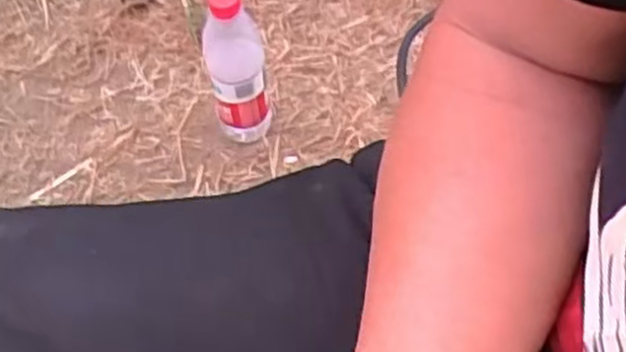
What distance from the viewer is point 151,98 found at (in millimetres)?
985

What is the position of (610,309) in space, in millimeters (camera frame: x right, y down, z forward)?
(87, 39, 229)

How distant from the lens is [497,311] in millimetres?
286

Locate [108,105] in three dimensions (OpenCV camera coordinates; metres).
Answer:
(-0.263, -0.090, 0.984)

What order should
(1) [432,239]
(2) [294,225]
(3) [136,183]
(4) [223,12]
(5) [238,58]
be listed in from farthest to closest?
1. (3) [136,183]
2. (5) [238,58]
3. (4) [223,12]
4. (2) [294,225]
5. (1) [432,239]

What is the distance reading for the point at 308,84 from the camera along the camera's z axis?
96.9cm

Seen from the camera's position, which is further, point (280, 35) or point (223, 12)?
point (280, 35)

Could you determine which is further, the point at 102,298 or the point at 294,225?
the point at 294,225

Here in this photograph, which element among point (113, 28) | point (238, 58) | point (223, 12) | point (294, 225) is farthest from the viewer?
point (113, 28)

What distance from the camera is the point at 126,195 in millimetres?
911

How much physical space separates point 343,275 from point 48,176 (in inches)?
27.55

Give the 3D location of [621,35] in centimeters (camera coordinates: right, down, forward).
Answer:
(11.4, -5.2, 28.9)

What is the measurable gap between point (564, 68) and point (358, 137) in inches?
23.75

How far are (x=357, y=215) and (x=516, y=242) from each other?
0.084m

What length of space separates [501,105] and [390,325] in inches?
3.85

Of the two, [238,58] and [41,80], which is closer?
[238,58]

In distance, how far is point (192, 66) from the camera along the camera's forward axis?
1000mm

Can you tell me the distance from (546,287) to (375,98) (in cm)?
67.8

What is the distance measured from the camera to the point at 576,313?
0.312 m

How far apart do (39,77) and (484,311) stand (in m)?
0.862

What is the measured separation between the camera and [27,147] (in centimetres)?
96.1

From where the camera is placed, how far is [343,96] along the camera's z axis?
961 millimetres

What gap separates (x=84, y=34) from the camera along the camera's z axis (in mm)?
1038
